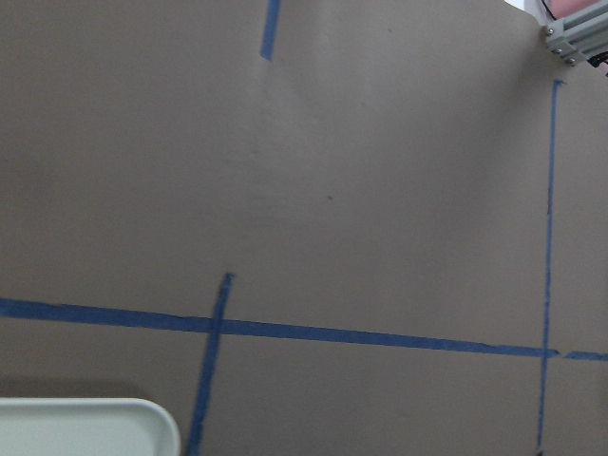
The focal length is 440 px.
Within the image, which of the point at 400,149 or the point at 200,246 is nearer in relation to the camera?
the point at 200,246

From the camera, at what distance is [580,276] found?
0.561 meters

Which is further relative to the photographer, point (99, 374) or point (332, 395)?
point (332, 395)

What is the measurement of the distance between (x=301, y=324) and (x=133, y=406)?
129 mm

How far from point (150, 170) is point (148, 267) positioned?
6.3 centimetres

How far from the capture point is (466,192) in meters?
0.454

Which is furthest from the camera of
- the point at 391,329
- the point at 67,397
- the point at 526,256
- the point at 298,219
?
the point at 526,256

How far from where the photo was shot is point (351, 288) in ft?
1.199

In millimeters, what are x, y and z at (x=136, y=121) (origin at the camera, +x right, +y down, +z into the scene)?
(-108, -71, 285)

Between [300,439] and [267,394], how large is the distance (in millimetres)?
46

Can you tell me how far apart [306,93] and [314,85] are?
12 mm

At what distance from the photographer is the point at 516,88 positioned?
0.515m

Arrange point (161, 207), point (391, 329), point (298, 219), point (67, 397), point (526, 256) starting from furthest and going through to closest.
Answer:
1. point (526, 256)
2. point (391, 329)
3. point (298, 219)
4. point (161, 207)
5. point (67, 397)

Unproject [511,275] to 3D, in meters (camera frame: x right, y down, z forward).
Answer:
(0.226, 0.050, 0.482)

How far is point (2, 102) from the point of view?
24.7 cm

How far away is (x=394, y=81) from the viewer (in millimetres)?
412

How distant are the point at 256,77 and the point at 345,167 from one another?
0.334 feet

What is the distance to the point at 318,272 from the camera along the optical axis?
350 millimetres

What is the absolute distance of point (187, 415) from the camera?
0.287 metres

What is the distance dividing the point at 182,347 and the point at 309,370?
0.332ft

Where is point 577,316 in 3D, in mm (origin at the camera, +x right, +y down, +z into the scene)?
(339, 107, 548)

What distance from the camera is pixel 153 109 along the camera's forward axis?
0.956 feet

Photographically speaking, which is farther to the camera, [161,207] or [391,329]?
[391,329]
